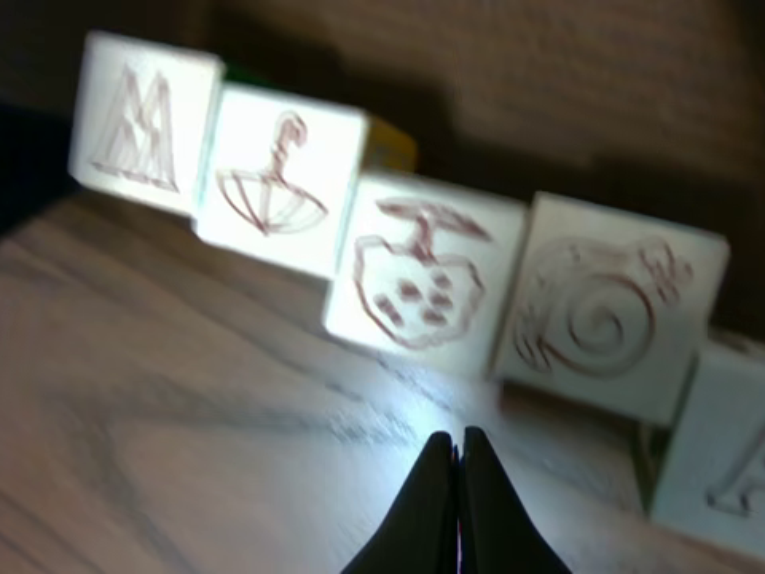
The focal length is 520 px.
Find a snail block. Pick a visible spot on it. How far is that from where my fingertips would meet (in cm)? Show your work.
Where the fingertips would meet: at (446, 475), depth ~ 9.5 cm
Snail block: at (623, 270), depth ~ 7.9 cm
Ahead = object depth - fingertip depth = 7.9 - 9.5 = -1.6 cm
Right of the fingertips ~ 2.7 cm
Down from the fingertips ~ -3.7 cm
Total distance = sqrt(ahead**2 + right**2 + down**2) = sqrt((-1.6)**2 + 2.7**2 + (-3.7)**2) = 4.9 cm
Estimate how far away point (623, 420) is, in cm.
11.1
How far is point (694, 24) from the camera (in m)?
0.100
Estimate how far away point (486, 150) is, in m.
0.112
